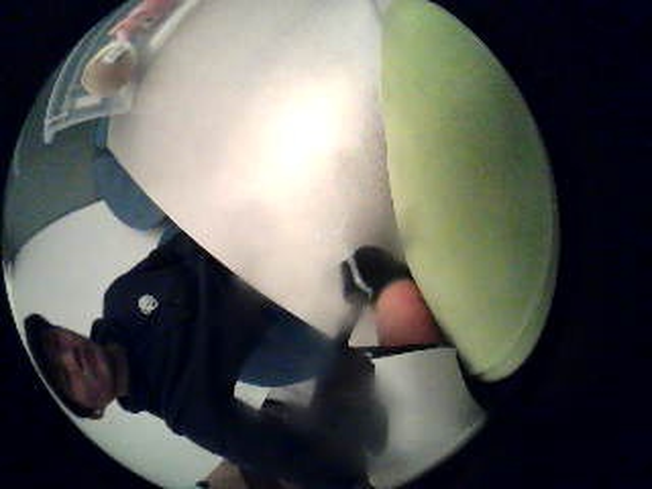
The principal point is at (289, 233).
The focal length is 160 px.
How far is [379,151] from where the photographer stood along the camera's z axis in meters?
0.077

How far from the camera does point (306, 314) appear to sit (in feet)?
0.418
